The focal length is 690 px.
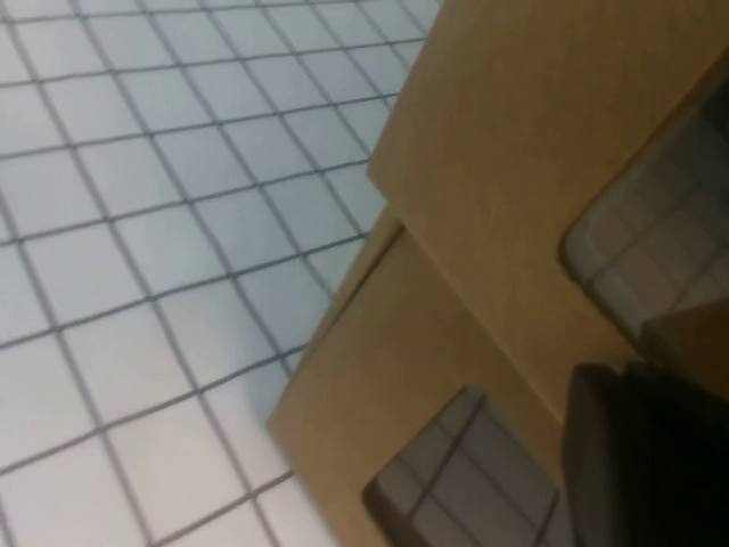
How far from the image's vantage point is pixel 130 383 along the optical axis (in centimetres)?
29.6

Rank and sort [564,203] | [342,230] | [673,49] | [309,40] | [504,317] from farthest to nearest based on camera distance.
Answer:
[309,40] > [342,230] > [504,317] > [564,203] > [673,49]

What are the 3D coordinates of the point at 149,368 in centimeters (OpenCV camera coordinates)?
(-9.0, 3.8, 30.3)

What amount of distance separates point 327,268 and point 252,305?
0.051 meters

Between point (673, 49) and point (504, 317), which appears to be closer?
point (673, 49)

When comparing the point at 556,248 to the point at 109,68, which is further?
the point at 109,68

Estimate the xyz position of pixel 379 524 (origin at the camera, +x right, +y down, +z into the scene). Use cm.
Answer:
(0.9, 8.7, 24.7)

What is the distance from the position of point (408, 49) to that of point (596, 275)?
0.442 meters

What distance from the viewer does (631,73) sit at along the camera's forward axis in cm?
11.7

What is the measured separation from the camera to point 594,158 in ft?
0.415

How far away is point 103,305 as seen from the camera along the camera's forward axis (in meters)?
0.315

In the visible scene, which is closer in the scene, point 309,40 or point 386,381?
point 386,381

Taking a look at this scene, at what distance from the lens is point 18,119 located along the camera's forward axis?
36.7 cm

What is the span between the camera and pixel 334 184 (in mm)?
416

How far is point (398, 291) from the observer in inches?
7.42

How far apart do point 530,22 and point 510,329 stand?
6.4cm

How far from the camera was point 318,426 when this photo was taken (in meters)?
0.256

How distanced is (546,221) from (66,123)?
1.038ft

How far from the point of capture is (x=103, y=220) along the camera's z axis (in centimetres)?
34.5

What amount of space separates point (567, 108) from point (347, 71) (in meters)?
0.389

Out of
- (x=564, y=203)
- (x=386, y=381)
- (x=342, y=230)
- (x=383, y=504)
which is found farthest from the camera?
(x=342, y=230)

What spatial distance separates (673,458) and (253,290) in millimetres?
280

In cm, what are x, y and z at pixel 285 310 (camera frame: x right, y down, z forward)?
(-3.5, 1.5, 34.6)
